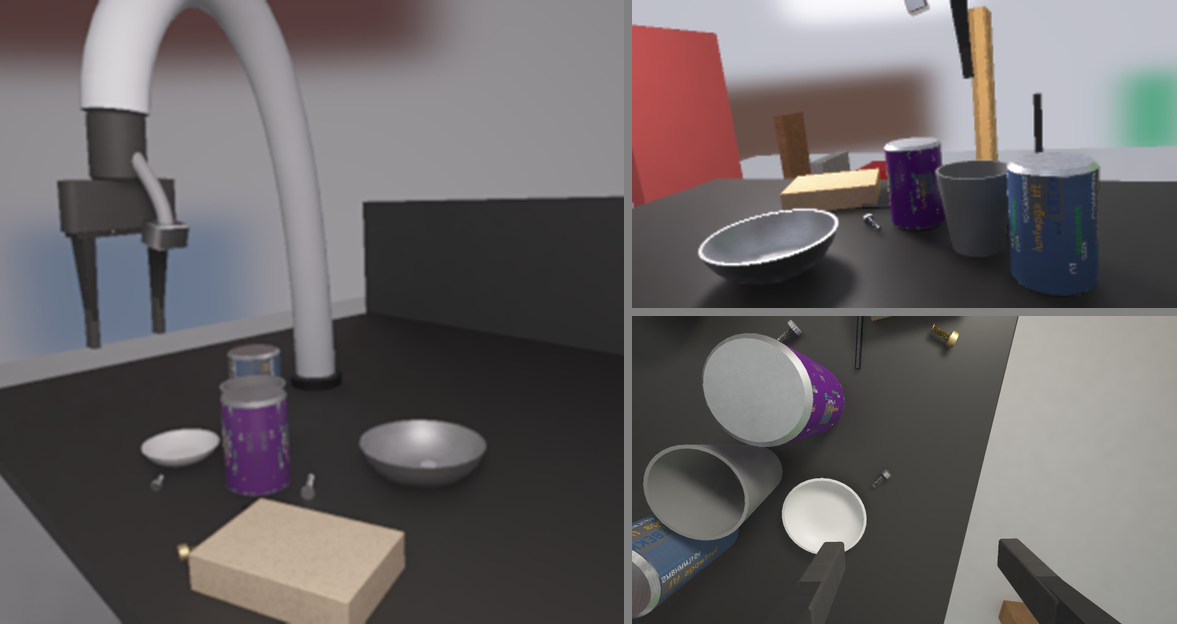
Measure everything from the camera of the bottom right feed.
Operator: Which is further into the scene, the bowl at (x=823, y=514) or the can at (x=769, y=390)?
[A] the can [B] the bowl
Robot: B
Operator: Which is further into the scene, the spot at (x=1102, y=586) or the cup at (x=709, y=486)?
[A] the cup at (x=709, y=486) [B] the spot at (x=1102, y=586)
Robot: B
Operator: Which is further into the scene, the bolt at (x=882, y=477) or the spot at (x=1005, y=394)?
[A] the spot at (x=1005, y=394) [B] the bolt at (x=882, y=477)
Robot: A
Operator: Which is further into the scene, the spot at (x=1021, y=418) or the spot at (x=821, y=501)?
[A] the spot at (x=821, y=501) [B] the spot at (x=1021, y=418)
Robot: B
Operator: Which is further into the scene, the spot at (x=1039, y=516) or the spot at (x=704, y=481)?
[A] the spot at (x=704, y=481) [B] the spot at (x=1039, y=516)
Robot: B
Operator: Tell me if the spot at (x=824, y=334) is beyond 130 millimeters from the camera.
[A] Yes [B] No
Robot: A
